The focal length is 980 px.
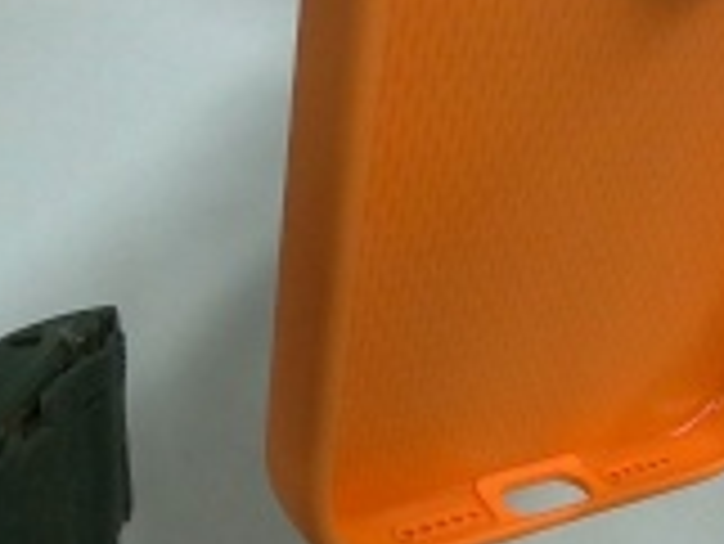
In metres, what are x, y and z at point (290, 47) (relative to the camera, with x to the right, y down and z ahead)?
(-0.021, -0.066, 0.296)

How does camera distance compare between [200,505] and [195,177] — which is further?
[195,177]

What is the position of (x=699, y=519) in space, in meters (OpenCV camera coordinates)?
(0.074, 0.055, 0.210)

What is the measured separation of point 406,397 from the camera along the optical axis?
4.31 inches

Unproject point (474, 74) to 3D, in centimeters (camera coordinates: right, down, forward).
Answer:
(1.1, -1.9, 9.6)

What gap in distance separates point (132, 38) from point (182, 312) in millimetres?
101

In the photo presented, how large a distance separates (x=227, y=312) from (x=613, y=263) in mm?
135

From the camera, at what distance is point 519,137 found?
0.10 metres

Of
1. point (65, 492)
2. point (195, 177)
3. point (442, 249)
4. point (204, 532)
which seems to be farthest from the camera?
point (195, 177)

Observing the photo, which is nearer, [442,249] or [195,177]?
[442,249]

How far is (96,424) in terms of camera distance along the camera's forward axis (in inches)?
3.46

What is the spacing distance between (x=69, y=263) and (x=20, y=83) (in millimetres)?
67

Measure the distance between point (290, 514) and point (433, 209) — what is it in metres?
0.04

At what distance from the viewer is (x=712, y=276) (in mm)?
126

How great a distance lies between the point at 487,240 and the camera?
0.11 m

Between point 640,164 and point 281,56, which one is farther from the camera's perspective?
point 281,56

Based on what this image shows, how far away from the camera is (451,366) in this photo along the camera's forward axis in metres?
0.11

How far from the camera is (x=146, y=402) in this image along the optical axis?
0.22 metres

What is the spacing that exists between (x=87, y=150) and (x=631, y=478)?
0.18 m

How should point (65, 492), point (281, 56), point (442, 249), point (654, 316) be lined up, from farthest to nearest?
1. point (281, 56)
2. point (654, 316)
3. point (442, 249)
4. point (65, 492)

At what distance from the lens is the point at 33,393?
78 mm

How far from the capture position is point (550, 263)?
111 millimetres
